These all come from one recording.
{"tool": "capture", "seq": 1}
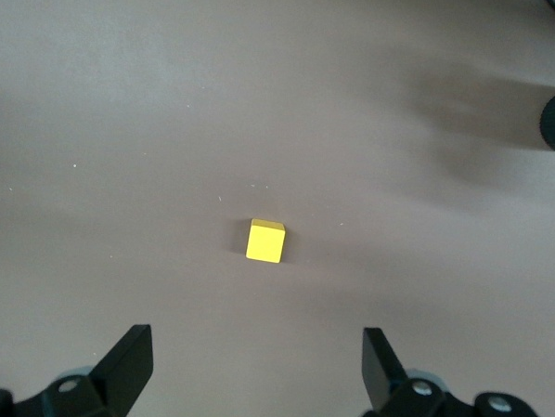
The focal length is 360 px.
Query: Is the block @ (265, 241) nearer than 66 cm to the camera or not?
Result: yes
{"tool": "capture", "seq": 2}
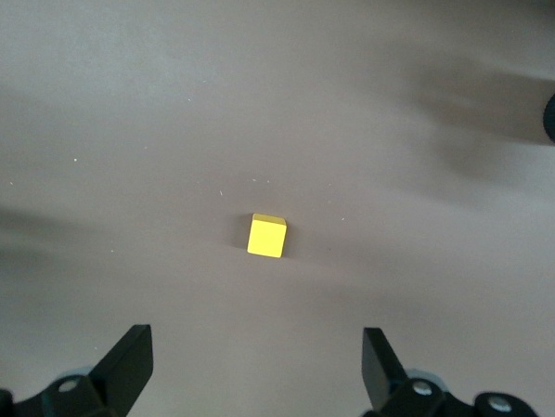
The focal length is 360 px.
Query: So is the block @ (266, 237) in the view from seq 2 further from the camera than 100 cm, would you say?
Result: no
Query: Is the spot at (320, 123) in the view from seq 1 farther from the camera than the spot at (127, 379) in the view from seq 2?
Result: yes
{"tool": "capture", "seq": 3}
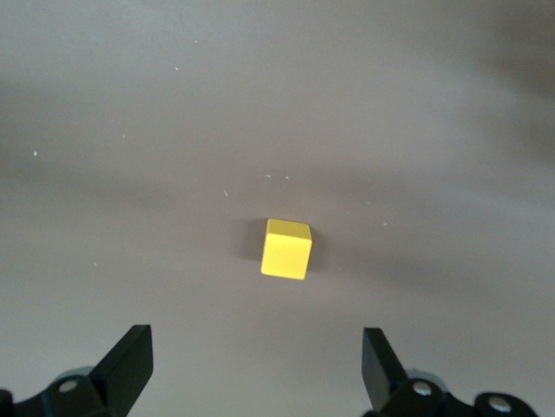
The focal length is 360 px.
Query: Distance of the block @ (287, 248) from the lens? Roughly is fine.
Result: 39 cm
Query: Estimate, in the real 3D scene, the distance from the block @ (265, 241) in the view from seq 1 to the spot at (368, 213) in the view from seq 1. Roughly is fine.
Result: 17 cm
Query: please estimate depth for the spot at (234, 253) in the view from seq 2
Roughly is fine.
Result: 57 cm
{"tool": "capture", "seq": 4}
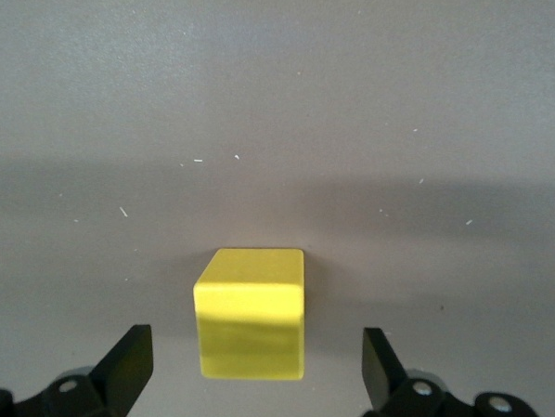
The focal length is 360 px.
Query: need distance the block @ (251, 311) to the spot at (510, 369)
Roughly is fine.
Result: 17 cm
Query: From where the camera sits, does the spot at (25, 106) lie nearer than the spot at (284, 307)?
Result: no
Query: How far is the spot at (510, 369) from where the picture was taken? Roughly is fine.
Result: 21 cm
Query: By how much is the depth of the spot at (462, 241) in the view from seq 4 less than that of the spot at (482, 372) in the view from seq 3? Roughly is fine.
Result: 31 cm
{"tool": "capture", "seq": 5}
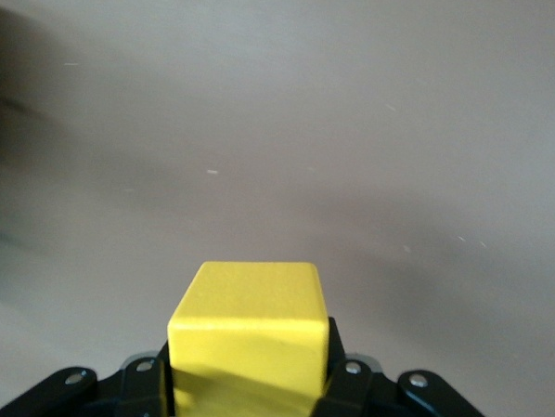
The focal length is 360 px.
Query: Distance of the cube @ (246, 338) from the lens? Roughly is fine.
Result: 11 cm
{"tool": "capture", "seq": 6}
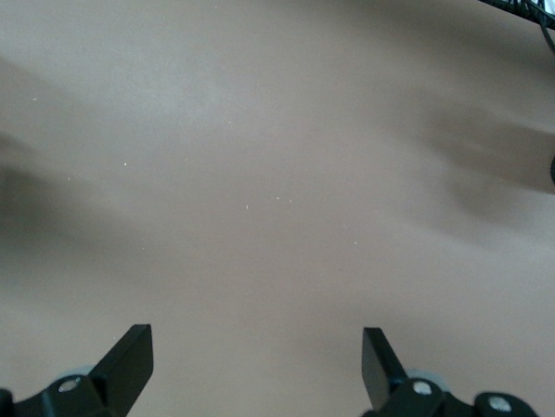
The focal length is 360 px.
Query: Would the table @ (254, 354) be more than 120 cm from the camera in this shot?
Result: no
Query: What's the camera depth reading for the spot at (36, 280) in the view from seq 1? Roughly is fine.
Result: 57 cm
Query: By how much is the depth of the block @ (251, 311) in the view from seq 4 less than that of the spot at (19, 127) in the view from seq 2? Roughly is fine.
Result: 36 cm
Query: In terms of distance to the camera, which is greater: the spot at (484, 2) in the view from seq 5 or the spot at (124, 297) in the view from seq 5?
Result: the spot at (124, 297) in the view from seq 5
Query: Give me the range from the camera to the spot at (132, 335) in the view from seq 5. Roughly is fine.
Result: 46 cm
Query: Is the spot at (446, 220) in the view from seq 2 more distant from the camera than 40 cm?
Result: yes
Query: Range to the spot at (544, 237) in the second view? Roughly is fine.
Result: 58 cm
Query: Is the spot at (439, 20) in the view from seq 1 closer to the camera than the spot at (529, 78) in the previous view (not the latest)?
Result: no
